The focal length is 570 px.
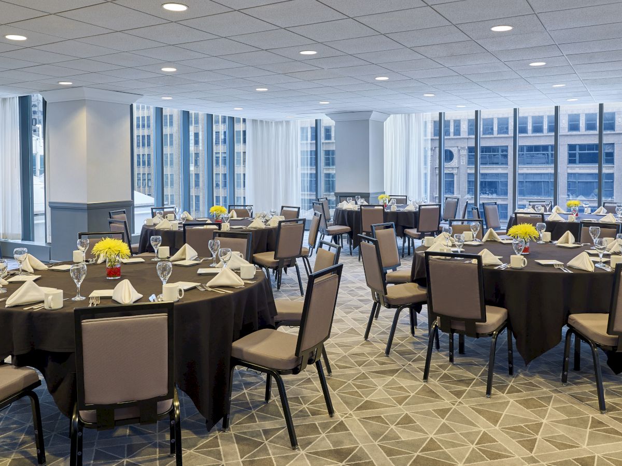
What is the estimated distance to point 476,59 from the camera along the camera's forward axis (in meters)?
7.21

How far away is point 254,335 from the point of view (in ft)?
12.1

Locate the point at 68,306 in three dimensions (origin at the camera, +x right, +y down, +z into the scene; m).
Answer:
(-1.37, 0.42, 3.21)

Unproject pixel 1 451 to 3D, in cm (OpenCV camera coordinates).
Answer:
(-175, 124, 321)

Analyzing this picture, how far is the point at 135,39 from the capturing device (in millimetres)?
5949

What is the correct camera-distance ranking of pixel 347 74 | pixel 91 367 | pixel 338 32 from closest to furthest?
pixel 91 367
pixel 338 32
pixel 347 74

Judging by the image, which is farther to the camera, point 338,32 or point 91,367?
point 338,32

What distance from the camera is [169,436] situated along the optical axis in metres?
3.29

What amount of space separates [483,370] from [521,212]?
5.15 m

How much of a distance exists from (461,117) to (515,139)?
1.43 metres

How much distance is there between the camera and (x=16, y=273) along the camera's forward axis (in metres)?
4.33

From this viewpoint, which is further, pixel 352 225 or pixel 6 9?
pixel 352 225

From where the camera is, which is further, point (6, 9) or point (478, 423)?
point (6, 9)

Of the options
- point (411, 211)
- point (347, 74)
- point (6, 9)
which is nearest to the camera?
point (6, 9)

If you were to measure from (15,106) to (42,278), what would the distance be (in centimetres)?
818

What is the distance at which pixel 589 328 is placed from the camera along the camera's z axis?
387 cm

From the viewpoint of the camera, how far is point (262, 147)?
15.9 meters

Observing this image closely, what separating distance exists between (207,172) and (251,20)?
9142 millimetres

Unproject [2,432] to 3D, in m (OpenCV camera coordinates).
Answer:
(-1.88, 1.22, 3.47)

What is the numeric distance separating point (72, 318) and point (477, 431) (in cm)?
246

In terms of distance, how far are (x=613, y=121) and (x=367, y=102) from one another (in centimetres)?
544

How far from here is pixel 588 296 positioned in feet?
13.9

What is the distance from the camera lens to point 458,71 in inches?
316
